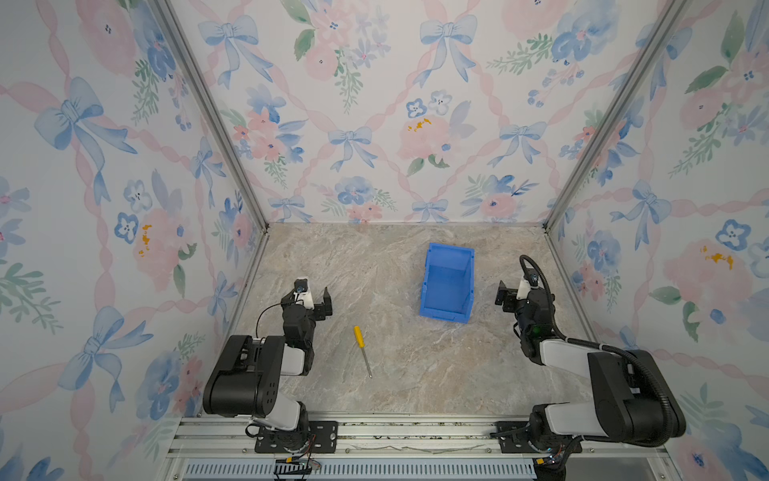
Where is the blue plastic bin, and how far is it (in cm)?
(449, 276), 106.4 cm
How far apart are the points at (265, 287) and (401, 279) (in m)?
0.475
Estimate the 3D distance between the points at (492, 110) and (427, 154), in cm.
23.7
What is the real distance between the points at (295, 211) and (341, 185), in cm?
24.1
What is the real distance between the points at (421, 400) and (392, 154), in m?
0.771
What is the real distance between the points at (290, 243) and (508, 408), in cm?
91.9
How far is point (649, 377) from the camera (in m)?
0.432
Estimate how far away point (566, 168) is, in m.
1.051
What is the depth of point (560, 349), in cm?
60.7
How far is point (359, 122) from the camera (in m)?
0.939
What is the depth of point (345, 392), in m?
0.829
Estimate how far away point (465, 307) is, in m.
0.966
